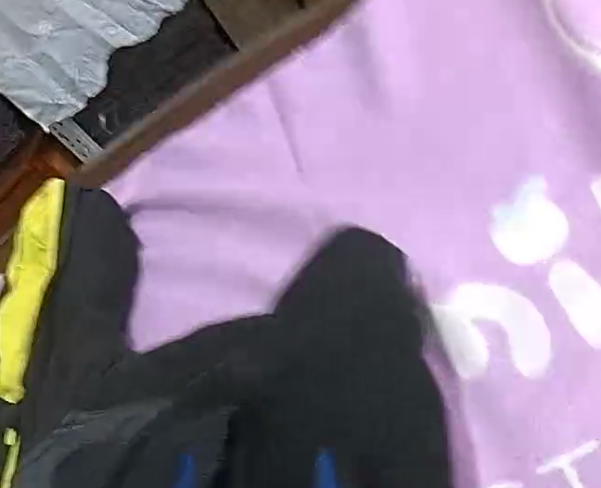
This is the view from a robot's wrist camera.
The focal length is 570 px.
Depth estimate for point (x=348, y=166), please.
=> 30.5 centimetres.
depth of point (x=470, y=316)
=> 20.0 centimetres.
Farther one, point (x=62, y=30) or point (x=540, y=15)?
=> Point (x=62, y=30).
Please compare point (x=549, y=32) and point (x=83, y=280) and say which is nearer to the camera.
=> Point (x=549, y=32).
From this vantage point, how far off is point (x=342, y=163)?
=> 30.9 centimetres.
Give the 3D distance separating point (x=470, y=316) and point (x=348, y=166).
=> 13.0 centimetres.
